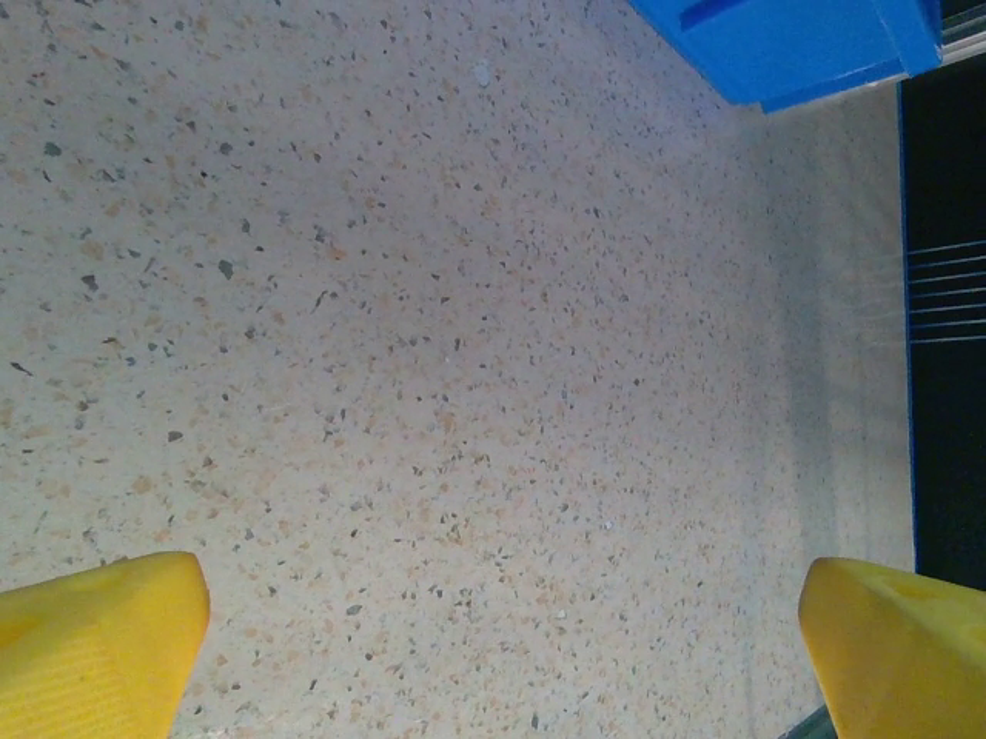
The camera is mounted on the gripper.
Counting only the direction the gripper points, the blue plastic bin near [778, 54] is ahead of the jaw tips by 10.6 inches.
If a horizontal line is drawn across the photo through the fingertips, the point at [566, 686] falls below it.
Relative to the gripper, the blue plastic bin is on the right.
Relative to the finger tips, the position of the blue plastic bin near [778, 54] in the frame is higher.
